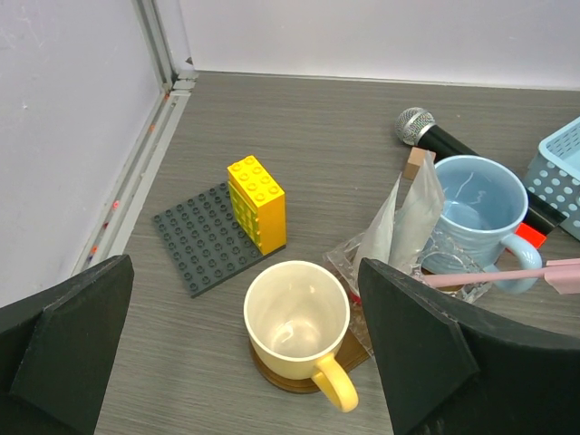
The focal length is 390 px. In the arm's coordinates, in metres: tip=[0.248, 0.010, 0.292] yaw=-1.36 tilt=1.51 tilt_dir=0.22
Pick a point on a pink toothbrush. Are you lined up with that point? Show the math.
Pink toothbrush: at (575, 275)
Spot straight below the gripper: (272, 411)
Offset right in the image ≈ 0.200 m
Offset up in the image ≈ 0.042 m
Image right, in the arm's axes = (cos(yaw), sin(yaw)) = (cos(-1.36), sin(-1.36)) = (0.209, -0.978)
Image up, in the arm's axes = (-sin(yaw), cos(yaw)) = (0.978, 0.209)
Move = offset right × image right + offset up × image up = 0.200 × (0.209, -0.978) + 0.042 × (0.978, 0.209) = (0.083, -0.187) m
Target = tip + move = (0.248, 0.010) + (0.083, -0.187) = (0.331, -0.177) m
Length of the move = √(0.083² + (-0.187)²) = 0.205 m
Lined up (within 0.02 m)? 0.205 ≥ 0.02, so no
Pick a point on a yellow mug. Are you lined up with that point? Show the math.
Yellow mug: at (294, 305)
Spot straight below the gripper: (272, 411)
Offset right in the image ≈ 0.027 m
Offset up in the image ≈ 0.077 m
Image right, in the arm's axes = (cos(yaw), sin(yaw)) = (cos(-1.36), sin(-1.36)) = (0.209, -0.978)
Image up, in the arm's axes = (-sin(yaw), cos(yaw)) = (0.978, 0.209)
Move = offset right × image right + offset up × image up = 0.027 × (0.209, -0.978) + 0.077 × (0.978, 0.209) = (0.081, -0.010) m
Target = tip + move = (0.248, 0.010) + (0.081, -0.010) = (0.329, 0.000) m
Length of the move = √(0.081² + (-0.010)²) = 0.082 m
Lined up (within 0.02 m)? 0.082 ≥ 0.02, so no
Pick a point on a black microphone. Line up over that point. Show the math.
Black microphone: at (420, 133)
Spot straight below the gripper: (272, 411)
Offset right in the image ≈ 0.207 m
Offset up in the image ≈ 0.320 m
Image right, in the arm's axes = (cos(yaw), sin(yaw)) = (cos(-1.36), sin(-1.36)) = (0.209, -0.978)
Image up, in the arm's axes = (-sin(yaw), cos(yaw)) = (0.978, 0.209)
Move = offset right × image right + offset up × image up = 0.207 × (0.209, -0.978) + 0.320 × (0.978, 0.209) = (0.356, -0.136) m
Target = tip + move = (0.248, 0.010) + (0.356, -0.136) = (0.604, -0.126) m
Length of the move = √(0.356² + (-0.136)²) = 0.381 m
Lined up to begin with (within 0.02 m)? 0.381 ≥ 0.02, so no
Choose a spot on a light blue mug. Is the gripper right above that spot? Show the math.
Light blue mug: at (487, 198)
Spot straight below the gripper: (272, 411)
Offset right in the image ≈ 0.235 m
Offset up in the image ≈ 0.184 m
Image right, in the arm's axes = (cos(yaw), sin(yaw)) = (cos(-1.36), sin(-1.36)) = (0.209, -0.978)
Image up, in the arm's axes = (-sin(yaw), cos(yaw)) = (0.978, 0.209)
Move = offset right × image right + offset up × image up = 0.235 × (0.209, -0.978) + 0.184 × (0.978, 0.209) = (0.229, -0.191) m
Target = tip + move = (0.248, 0.010) + (0.229, -0.191) = (0.477, -0.181) m
Length of the move = √(0.229² + (-0.191)²) = 0.298 m
Lined up (within 0.02 m)? 0.298 ≥ 0.02, so no
